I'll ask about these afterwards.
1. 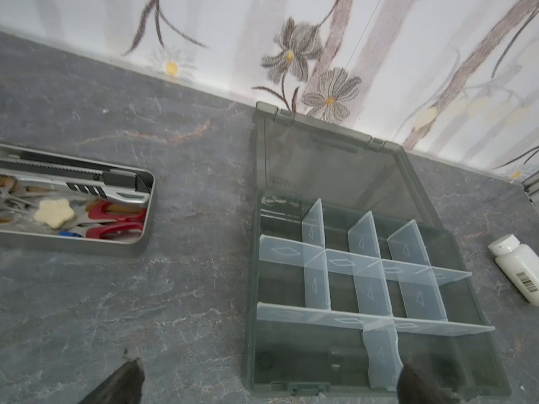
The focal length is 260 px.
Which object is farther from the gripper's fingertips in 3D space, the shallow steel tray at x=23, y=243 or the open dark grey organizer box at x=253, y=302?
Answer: The shallow steel tray.
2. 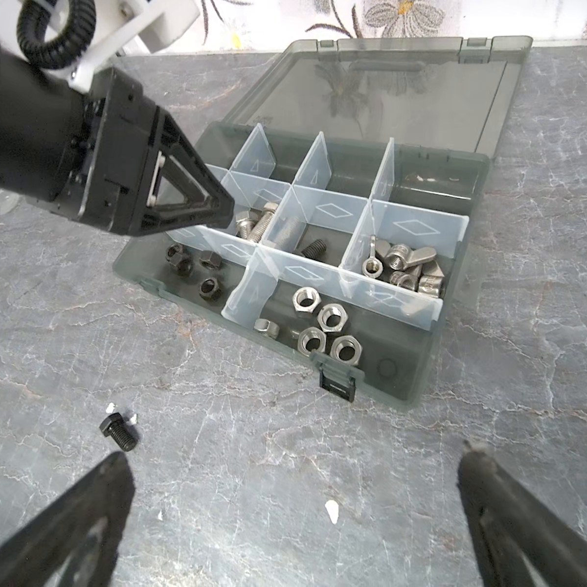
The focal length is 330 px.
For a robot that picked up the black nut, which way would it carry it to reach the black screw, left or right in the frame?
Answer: Left.
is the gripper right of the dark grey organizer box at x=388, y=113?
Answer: Nope.
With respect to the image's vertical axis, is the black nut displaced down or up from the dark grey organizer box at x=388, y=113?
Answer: Down.
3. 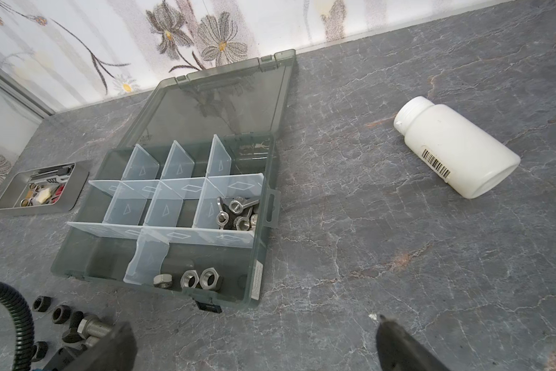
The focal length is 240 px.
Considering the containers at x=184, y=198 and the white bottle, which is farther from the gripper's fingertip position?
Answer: The containers.
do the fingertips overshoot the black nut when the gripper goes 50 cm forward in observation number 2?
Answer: Yep.
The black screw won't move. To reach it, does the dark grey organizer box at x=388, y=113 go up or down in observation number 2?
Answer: Down.
